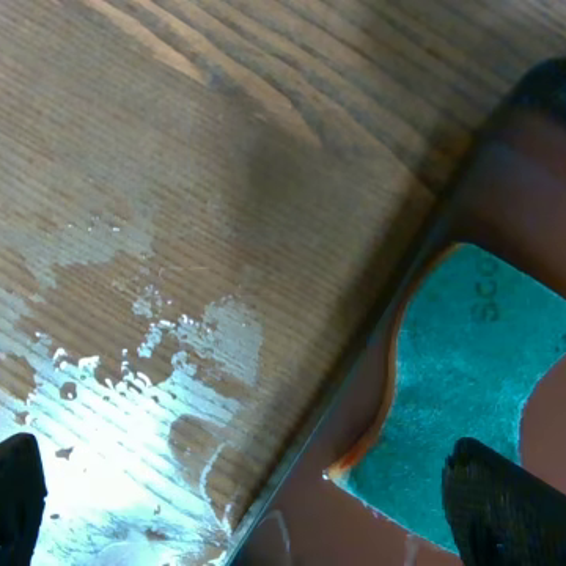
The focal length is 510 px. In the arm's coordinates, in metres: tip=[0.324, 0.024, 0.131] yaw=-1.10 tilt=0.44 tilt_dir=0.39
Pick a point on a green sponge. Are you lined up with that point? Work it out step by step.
Green sponge: at (489, 329)
Going straight down, the gripper lands at: (231, 351)
Gap right in the image ≈ 0.103 m
Gap up in the image ≈ 0.014 m
Image right, in the arm's axes = (cos(yaw), sin(yaw)) = (cos(-1.10), sin(-1.10)) = (0.454, -0.891)
Image up, in the arm's axes = (-sin(yaw), cos(yaw)) = (0.891, 0.454)
Move = gap right · image right + gap up · image up = 0.103 · (0.454, -0.891) + 0.014 · (0.891, 0.454) = (0.059, -0.085) m
New position = tip + move = (0.324, 0.024) + (0.059, -0.085) = (0.383, -0.061) m
Length of the move = √(0.059² + (-0.085)²) = 0.103 m
Lined up (within 0.02 m)? 0.103 ≥ 0.02, so no
